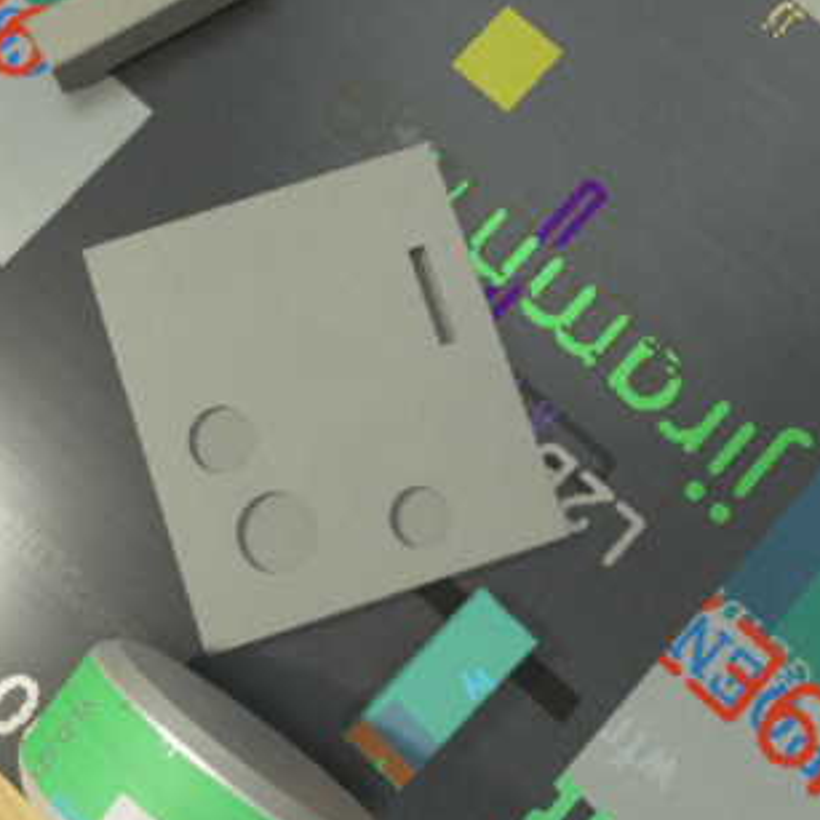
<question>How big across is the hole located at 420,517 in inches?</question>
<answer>0.7</answer>
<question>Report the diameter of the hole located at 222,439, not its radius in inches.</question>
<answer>0.7</answer>
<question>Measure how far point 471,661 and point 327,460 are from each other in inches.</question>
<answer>2.5</answer>
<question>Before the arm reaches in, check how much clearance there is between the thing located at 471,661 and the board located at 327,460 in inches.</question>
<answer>0.2</answer>
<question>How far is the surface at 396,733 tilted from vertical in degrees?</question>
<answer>90</answer>
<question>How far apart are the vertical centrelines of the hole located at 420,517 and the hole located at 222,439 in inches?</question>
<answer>2.2</answer>
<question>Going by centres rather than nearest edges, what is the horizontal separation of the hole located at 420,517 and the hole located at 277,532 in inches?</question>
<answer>1.5</answer>
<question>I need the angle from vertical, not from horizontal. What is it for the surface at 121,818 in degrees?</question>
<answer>73</answer>
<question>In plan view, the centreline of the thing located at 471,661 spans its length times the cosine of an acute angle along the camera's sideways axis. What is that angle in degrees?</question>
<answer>46</answer>
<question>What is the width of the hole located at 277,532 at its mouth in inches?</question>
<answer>0.9</answer>
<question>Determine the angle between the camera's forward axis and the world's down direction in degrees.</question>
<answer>9</answer>
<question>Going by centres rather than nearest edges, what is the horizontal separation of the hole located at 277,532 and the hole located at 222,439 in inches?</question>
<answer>1.1</answer>
